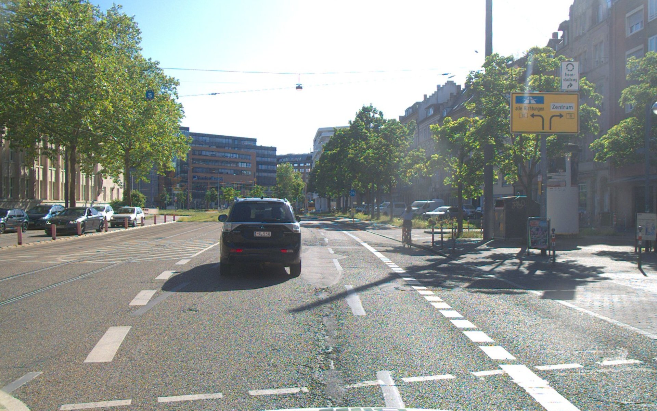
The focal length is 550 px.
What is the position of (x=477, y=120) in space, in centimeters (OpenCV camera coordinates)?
(560, -304, 2155)

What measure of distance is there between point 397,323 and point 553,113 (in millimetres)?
12683

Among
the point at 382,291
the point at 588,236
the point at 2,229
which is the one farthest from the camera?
the point at 2,229

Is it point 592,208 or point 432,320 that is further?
point 592,208

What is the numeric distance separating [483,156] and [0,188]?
4569 cm

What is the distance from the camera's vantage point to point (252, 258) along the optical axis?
35.9ft

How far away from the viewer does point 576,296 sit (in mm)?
9799

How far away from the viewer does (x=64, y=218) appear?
97.3 ft

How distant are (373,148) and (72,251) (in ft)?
106

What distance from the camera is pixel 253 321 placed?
7.36 metres

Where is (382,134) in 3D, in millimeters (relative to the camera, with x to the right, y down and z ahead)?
(4244, -5687, 48781)

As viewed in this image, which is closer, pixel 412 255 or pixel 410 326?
pixel 410 326

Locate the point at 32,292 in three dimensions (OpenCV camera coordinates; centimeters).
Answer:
(-549, 157, 1006)

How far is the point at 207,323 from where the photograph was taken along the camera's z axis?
7.14m

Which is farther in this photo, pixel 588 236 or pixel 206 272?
pixel 588 236

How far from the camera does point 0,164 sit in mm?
51840

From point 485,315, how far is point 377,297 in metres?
2.11

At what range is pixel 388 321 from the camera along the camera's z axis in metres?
7.48

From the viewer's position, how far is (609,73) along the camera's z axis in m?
43.5

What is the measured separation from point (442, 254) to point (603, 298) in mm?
9557

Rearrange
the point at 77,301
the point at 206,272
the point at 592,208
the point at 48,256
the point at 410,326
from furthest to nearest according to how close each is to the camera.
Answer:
the point at 592,208 > the point at 48,256 > the point at 206,272 > the point at 77,301 > the point at 410,326

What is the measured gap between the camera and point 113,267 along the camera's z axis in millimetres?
14101

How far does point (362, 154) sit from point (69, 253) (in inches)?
1324
